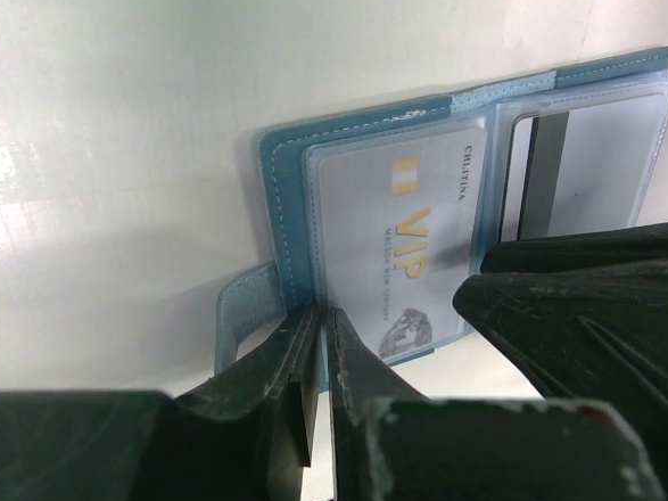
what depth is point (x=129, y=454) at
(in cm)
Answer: Roughly 3.1 cm.
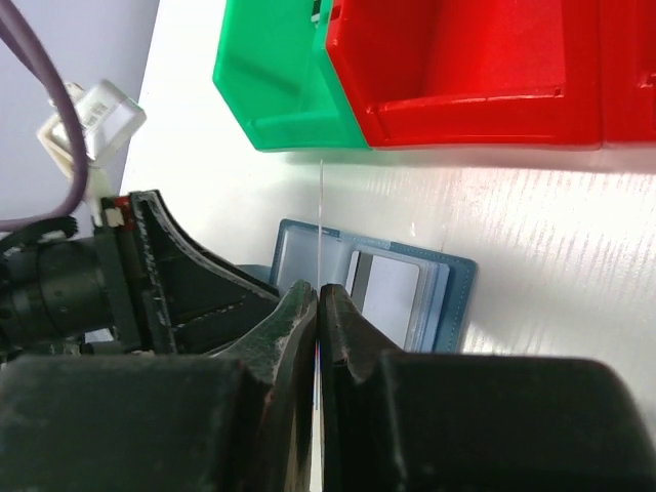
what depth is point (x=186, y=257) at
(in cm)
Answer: Roughly 22.2 cm.
